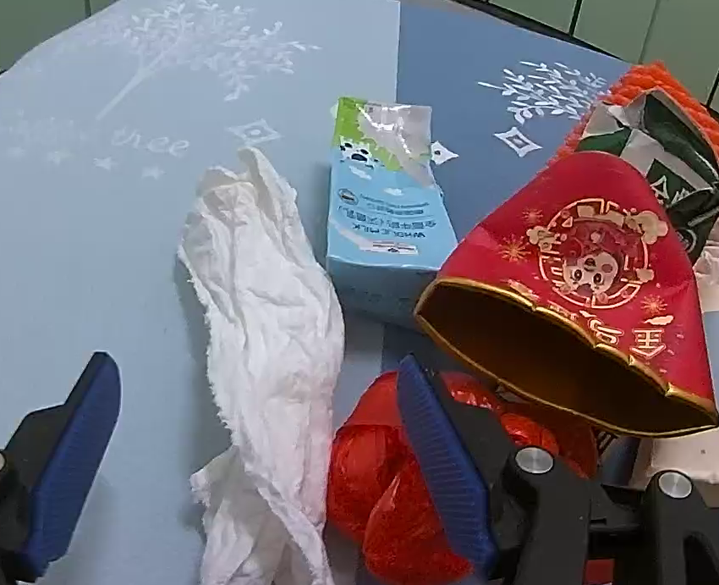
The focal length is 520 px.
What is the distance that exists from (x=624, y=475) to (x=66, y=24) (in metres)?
1.702

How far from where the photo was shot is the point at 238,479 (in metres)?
0.130

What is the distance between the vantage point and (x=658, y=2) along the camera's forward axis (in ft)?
5.457

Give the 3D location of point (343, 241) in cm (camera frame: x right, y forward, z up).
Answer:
(-0.5, 18.0, 1.8)

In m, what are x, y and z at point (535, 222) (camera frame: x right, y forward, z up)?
(0.059, 0.164, 0.021)

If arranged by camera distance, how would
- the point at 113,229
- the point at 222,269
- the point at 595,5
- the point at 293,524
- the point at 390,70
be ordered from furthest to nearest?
1. the point at 595,5
2. the point at 390,70
3. the point at 113,229
4. the point at 222,269
5. the point at 293,524

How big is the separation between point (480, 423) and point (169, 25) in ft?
1.339

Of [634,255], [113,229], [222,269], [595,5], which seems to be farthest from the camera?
[595,5]

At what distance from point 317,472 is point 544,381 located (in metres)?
0.068

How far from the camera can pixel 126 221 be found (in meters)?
0.210

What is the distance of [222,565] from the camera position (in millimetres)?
113

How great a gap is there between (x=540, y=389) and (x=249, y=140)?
201 millimetres

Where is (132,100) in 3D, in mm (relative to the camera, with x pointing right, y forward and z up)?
(-138, 281, 117)

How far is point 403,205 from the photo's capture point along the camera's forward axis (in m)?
0.205

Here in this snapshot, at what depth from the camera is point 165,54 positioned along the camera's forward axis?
33.2cm

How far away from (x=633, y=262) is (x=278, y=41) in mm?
327

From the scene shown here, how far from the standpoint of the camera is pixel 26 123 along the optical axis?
0.825 feet

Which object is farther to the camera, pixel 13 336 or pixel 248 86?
pixel 248 86

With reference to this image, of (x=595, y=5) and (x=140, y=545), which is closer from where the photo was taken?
(x=140, y=545)

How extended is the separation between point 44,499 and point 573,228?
0.158 meters

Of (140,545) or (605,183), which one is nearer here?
(140,545)

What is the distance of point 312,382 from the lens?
145 mm

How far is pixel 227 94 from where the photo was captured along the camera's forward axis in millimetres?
300
